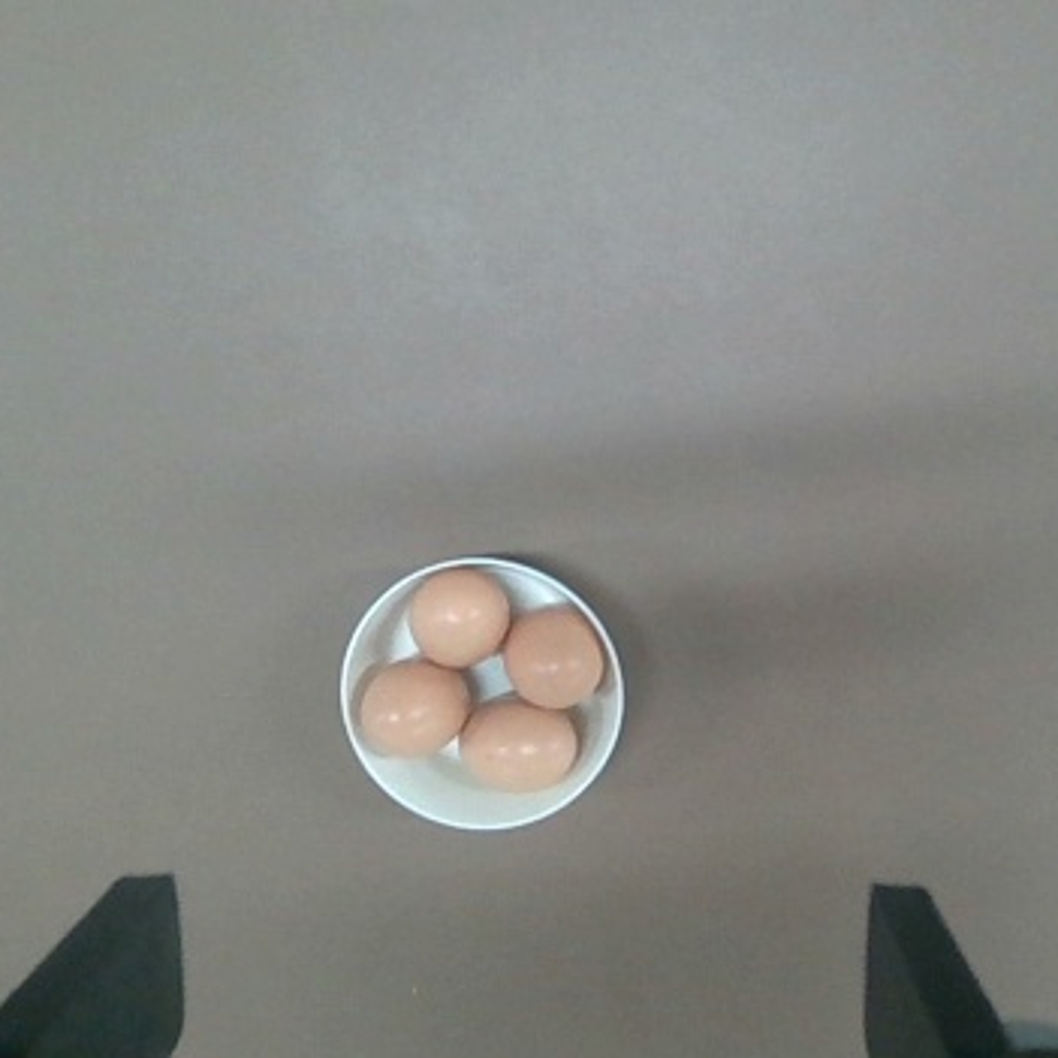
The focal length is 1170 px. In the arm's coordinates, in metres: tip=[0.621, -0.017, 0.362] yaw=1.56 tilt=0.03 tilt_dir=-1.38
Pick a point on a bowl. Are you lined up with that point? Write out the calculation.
Bowl: pixel (486, 694)
Where the gripper would land: (603, 521)
Offset right in the picture ≈ -0.051 m
Offset up in the picture ≈ -0.074 m
Picture right, in the arm's axes = (cos(yaw), sin(yaw)) = (cos(1.56), sin(1.56)) = (0.011, 1.000)
Picture up, in the arm's axes = (-sin(yaw), cos(yaw)) = (-1.000, 0.011)
Move = offset right * picture right + offset up * picture up = -0.051 * (0.011, 1.000) + (-0.074) * (-1.000, 0.011) = (0.073, -0.052) m
New position = tip + move = (0.621, -0.017) + (0.073, -0.052) = (0.694, -0.069) m
Distance to move = sqrt(0.073^2 + (-0.052)^2) = 0.090 m
Lined up (within 0.02 m)? 0.090 >= 0.02, so no
